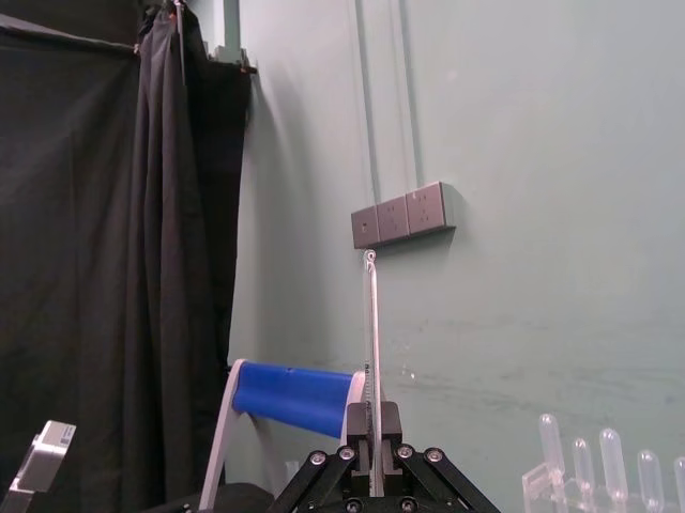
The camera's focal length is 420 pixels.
* **the spot at [635, 39] depth estimate:** 59cm.
* **dist the spot at [160, 255] to the spot at [463, 322]:** 75cm.
* **viewer distance to the spot at [629, 467]:** 58cm.
* **the spot at [628, 155] camera depth:** 59cm.
